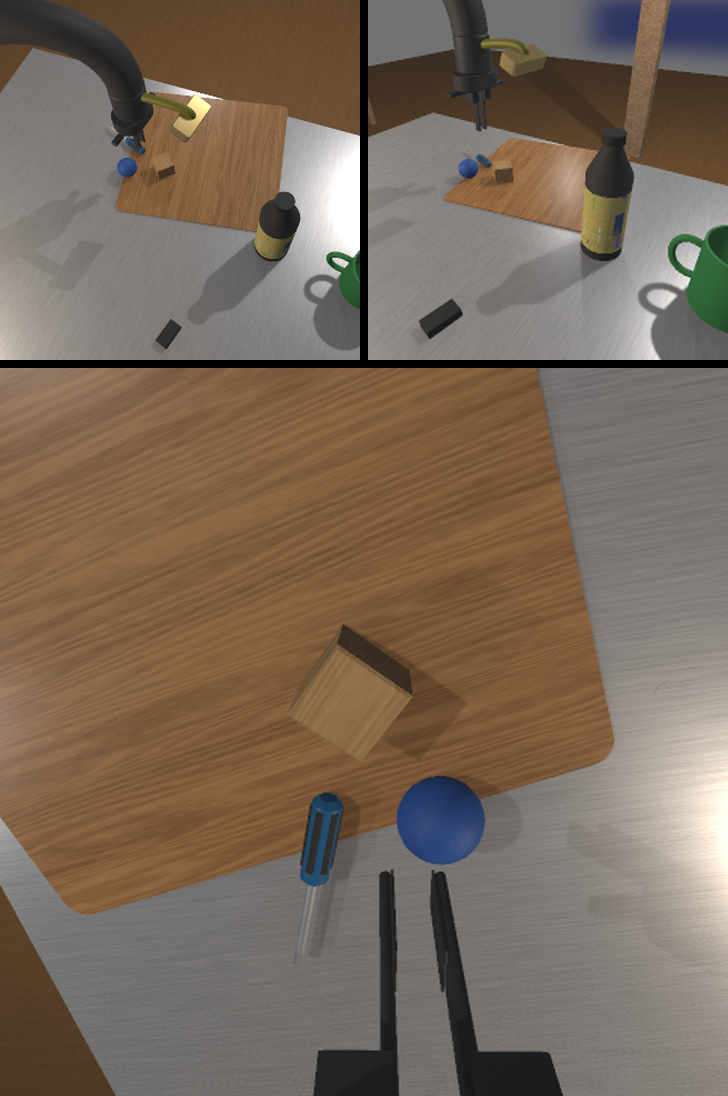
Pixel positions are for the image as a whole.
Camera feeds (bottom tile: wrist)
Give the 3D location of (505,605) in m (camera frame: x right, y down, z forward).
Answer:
(0.059, -0.053, 0.230)

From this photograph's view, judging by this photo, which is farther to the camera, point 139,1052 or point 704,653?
point 139,1052

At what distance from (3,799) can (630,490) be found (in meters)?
0.32

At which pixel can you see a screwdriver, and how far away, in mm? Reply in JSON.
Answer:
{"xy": [317, 857], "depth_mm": 267}

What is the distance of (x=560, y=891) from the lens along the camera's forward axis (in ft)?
0.96

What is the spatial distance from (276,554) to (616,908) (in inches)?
9.88

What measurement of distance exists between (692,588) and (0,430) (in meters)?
0.28

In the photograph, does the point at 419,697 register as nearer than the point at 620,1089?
Yes

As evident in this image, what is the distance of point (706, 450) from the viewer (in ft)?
0.68

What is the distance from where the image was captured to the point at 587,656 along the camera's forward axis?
0.24 meters

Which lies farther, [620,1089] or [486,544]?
[620,1089]

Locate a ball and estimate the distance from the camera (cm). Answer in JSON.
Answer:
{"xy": [440, 820], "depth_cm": 23.1}

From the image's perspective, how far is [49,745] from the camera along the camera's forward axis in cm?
26.4

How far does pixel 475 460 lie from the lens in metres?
0.21

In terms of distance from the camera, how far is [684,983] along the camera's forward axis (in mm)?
316

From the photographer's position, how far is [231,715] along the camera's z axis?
254mm

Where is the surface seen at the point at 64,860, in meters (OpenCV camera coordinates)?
(-0.158, 0.067, 0.291)

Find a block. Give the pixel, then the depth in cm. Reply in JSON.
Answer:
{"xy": [352, 694], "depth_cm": 21.0}

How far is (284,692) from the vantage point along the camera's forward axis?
249 millimetres

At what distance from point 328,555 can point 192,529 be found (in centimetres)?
5.5
